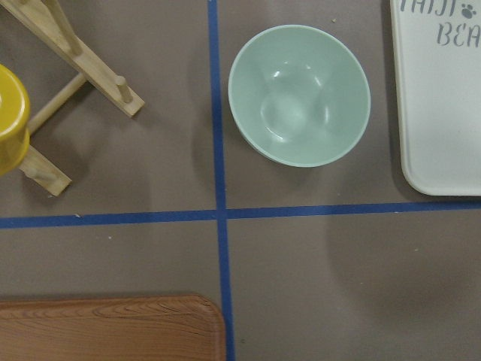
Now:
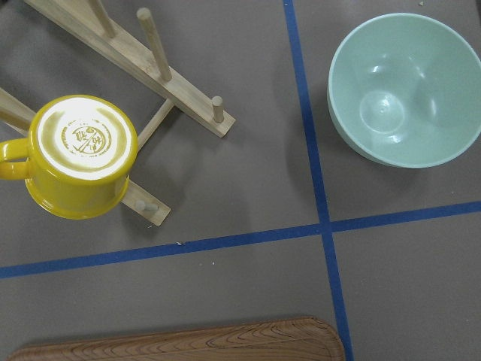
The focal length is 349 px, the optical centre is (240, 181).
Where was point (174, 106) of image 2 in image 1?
[87, 81]
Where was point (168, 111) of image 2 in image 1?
[80, 85]
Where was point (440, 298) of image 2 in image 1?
[315, 286]
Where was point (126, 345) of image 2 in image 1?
[10, 309]
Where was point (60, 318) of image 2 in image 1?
out of view
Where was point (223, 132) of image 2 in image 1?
[131, 113]
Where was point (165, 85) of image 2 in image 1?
[75, 59]
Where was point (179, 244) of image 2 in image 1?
[78, 216]
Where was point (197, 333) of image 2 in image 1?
[84, 302]
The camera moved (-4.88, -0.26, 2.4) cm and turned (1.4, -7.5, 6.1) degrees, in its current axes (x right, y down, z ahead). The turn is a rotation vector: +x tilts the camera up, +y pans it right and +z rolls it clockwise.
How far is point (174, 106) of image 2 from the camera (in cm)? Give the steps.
Same point in image 1: (87, 81)
Lens distortion: small
Corrected for the turn = (87, 81) rotated by (-1.4, 7.5, -6.1) degrees = (131, 108)
Parallax in x = 131 - 174 = -43 px
Pixels from centre = 131 - 240 = -109 px
Depth = (focal length * move right - pixels from centre * move ahead) / parallax = (349 * (-4.88) - (-109) * 2.4) / (-43) = (-1703.12 - (-261.6)) / (-43) = -1441.52 / (-43) = 33.5 cm
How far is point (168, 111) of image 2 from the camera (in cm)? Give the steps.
Same point in image 1: (80, 85)
Lens distortion: small
Corrected for the turn = (80, 85) rotated by (-1.4, 7.5, -6.1) degrees = (125, 113)
Parallax in x = 125 - 168 = -43 px
Pixels from centre = 125 - 240 = -115 px
Depth = (focal length * move right - pixels from centre * move ahead) / parallax = (349 * (-4.88) - (-115) * 2.4) / (-43) = (-1703.12 - (-276)) / (-43) = -1427.12 / (-43) = 33.2 cm
